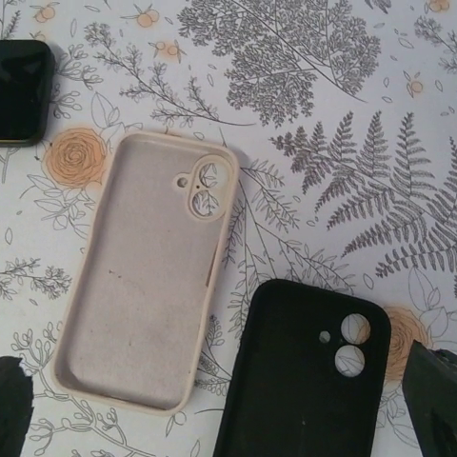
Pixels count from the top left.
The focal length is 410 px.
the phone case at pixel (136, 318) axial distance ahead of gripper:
11.2 cm
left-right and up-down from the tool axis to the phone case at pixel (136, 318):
left 5.0 cm; down 7.0 cm
